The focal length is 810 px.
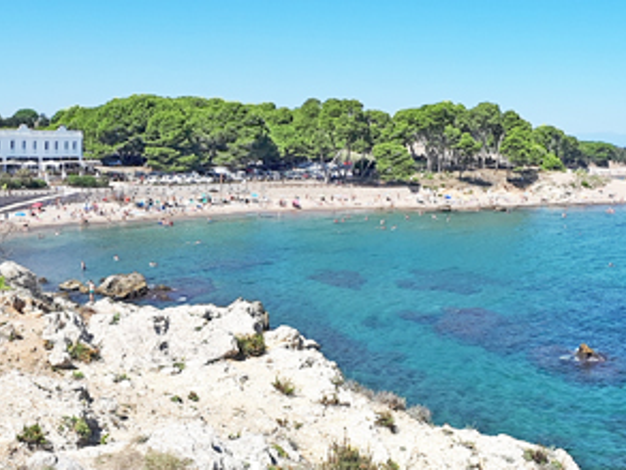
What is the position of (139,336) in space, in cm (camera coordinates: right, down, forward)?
(-382, 223, 1758)

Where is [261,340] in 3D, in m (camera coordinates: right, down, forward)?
(-1.27, 2.55, 19.56)

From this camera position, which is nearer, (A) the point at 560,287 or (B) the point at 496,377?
(B) the point at 496,377

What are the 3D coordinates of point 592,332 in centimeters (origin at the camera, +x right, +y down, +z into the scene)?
(924, 325, 2837)

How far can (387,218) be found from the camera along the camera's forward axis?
6649 centimetres

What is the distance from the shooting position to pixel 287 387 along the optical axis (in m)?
16.1

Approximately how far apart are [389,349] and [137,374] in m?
10.9

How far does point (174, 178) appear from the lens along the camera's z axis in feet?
252

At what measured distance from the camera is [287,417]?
14.3 meters

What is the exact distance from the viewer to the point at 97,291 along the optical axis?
32228mm

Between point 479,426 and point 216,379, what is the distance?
6.12 m

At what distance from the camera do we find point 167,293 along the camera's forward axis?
32.7 meters

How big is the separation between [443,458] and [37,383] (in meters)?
6.44

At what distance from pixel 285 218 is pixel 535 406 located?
44.9 meters

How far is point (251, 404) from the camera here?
49.0 ft

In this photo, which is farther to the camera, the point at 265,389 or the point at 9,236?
the point at 9,236

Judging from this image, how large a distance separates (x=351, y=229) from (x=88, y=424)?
48728 millimetres

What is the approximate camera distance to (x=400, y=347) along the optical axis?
25223 mm

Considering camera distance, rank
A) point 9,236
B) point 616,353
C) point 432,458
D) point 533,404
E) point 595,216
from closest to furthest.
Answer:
1. point 432,458
2. point 533,404
3. point 616,353
4. point 9,236
5. point 595,216

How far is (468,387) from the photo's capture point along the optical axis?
2131 centimetres

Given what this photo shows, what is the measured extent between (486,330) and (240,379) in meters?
13.7

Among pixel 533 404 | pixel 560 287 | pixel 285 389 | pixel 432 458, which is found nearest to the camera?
pixel 432 458
